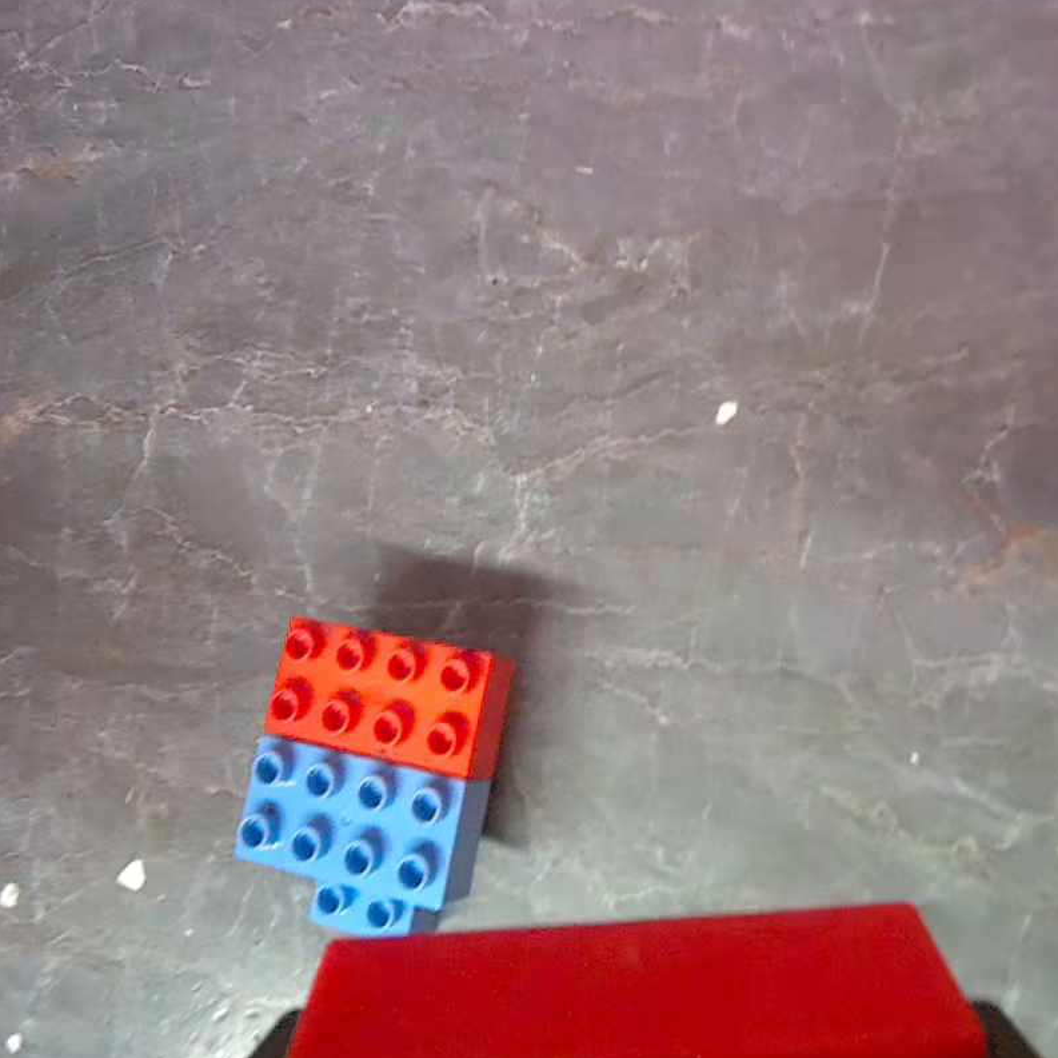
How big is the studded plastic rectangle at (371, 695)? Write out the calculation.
Real span ≈ 6.6 cm
Edge pixels: (278, 676), (503, 722)
Apparent span = √((503 − 278)² + (722 − 676)²) = 230 px
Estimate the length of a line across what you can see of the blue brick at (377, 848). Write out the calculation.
Real span ≈ 6.5 cm
Edge pixels: (242, 819), (470, 868)
Apparent span = √((470 − 242)² + (868 − 819)²) = 233 px
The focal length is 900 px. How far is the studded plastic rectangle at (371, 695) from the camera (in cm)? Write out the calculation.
Depth = focal length × real span ÷ apparent span = 900 × 6.6 ÷ 230 = 25.8 cm
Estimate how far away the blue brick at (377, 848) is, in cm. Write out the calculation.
Depth = focal length × real span ÷ apparent span = 900 × 6.5 ÷ 233 = 25.1 cm
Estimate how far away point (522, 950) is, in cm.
9.2
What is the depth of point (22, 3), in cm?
38.2
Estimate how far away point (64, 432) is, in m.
0.336
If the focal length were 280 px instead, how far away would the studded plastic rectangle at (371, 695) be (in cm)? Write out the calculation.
Depth = focal length × real span ÷ apparent span = 280 × 6.6 ÷ 230 = 8.0 cm
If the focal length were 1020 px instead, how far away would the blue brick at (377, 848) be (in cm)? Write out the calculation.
Depth = focal length × real span ÷ apparent span = 1020 × 6.5 ÷ 233 = 28.5 cm
